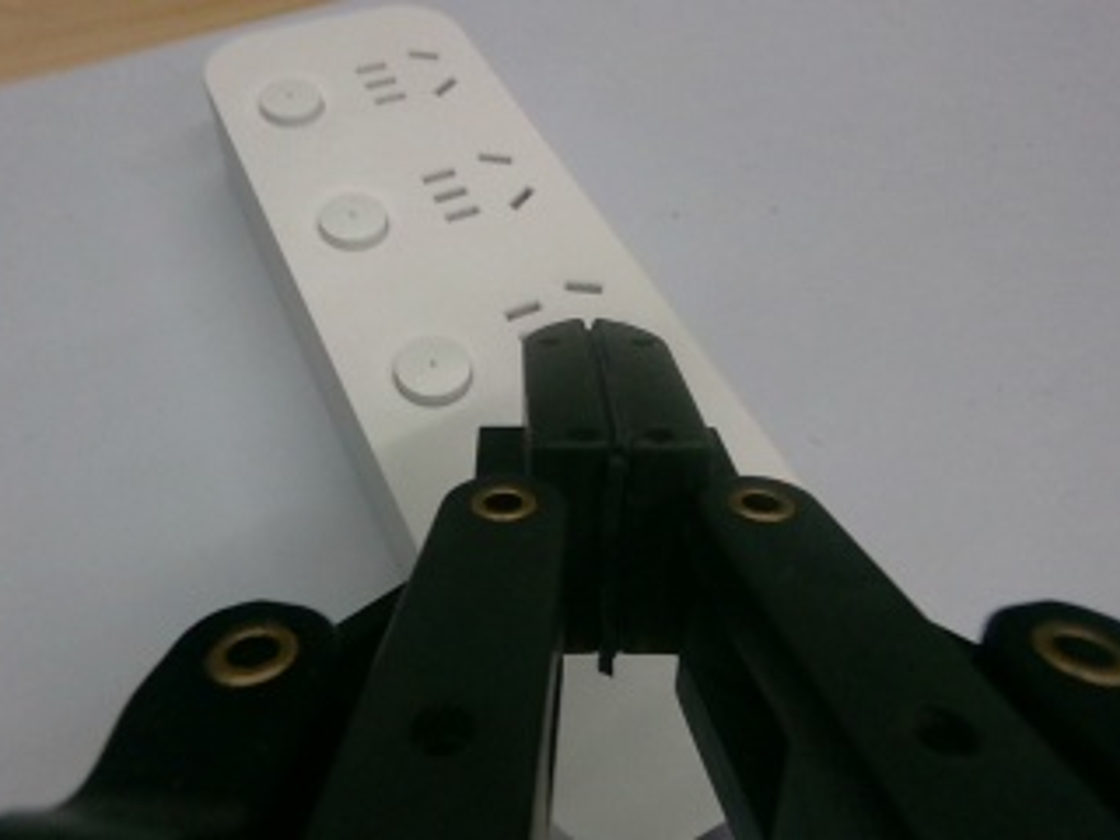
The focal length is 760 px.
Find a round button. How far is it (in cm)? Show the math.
Pixel: (435, 365)
Edge pixels: (393, 371), (470, 371)
Size in the image = 470 - 393 = 77 px
Physical size ≈ 1.4 cm
Distance = focal length · physical size / size in the image = 760 · 1.4 / 77 = 13.8 cm
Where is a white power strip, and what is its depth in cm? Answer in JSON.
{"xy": [439, 243], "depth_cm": 15.9}
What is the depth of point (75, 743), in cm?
13.4
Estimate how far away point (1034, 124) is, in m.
0.258
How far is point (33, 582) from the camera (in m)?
0.147
